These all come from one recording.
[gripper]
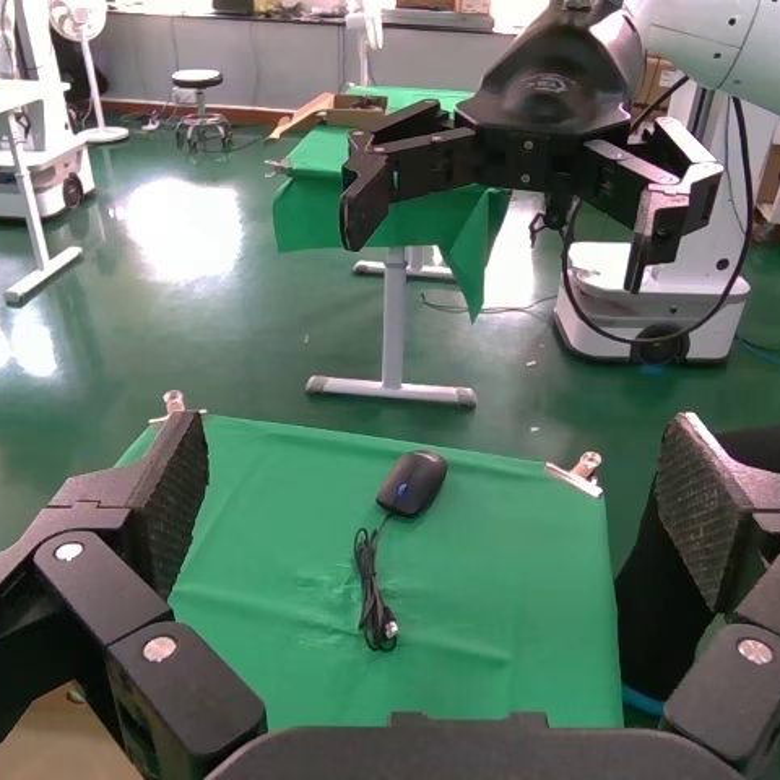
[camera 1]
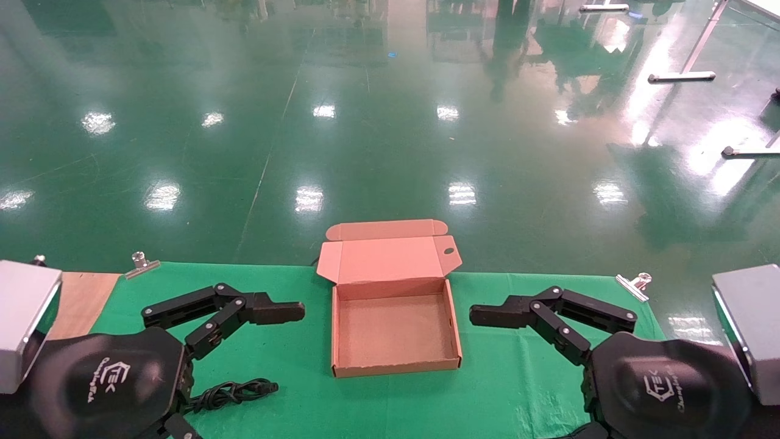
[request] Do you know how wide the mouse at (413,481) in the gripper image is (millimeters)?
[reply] 59 millimetres.
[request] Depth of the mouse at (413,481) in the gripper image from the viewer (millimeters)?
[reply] 803 millimetres.
